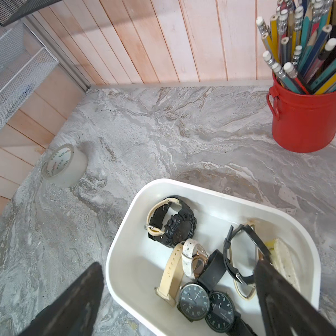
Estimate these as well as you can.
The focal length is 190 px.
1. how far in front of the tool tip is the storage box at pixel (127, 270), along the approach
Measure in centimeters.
13.1
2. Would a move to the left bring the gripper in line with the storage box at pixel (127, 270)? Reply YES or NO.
YES.
